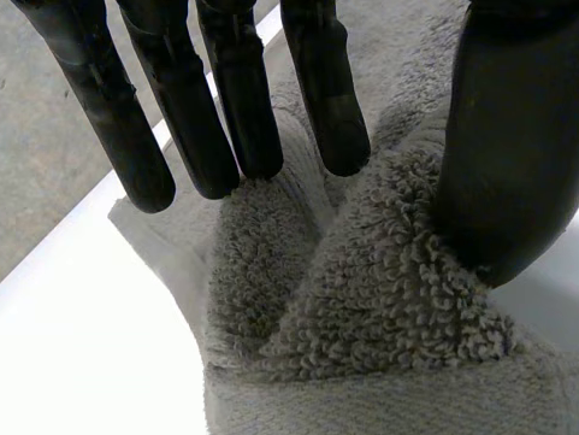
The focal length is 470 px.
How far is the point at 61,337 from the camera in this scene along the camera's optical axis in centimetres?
33.2

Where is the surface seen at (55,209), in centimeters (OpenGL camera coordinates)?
(-29.6, 1.1, -60.7)

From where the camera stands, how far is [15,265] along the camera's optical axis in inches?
23.64

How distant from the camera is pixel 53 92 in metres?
0.579

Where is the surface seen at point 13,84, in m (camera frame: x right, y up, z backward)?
(-0.320, 0.154, -0.560)

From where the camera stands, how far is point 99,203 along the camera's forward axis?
0.541m

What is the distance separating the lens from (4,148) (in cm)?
56.9

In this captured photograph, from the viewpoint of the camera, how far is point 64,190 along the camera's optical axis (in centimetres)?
60.7

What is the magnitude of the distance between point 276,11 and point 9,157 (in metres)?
0.389

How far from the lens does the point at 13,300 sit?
47.3cm

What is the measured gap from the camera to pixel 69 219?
574 millimetres

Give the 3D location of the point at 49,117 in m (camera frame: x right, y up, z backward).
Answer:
(-0.290, 0.121, -0.583)

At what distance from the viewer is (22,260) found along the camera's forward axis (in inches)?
23.73
